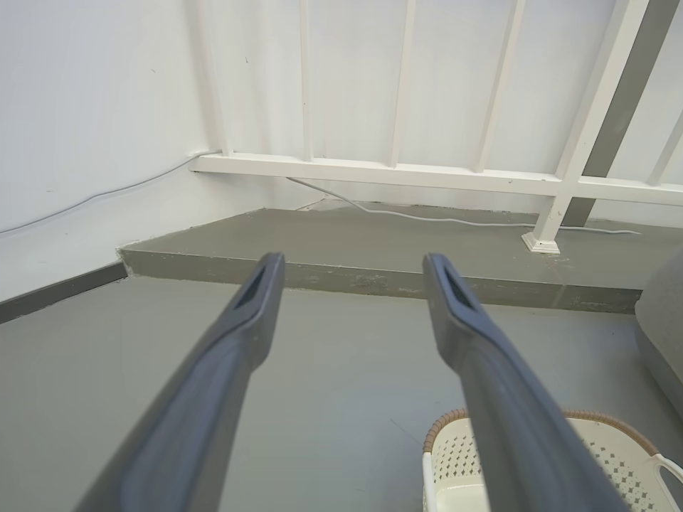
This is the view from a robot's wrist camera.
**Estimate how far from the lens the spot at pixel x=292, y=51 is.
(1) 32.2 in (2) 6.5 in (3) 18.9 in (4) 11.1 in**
(1) 32.2 in

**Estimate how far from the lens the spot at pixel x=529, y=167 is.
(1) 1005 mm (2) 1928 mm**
(1) 1005 mm

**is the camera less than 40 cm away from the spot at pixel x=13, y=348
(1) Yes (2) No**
(2) No

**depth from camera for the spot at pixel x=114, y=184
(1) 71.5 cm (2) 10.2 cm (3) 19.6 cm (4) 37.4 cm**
(1) 71.5 cm

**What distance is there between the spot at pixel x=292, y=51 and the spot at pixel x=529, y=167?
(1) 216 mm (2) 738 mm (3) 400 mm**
(2) 738 mm

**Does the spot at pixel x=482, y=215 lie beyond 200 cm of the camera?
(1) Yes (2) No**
(2) No

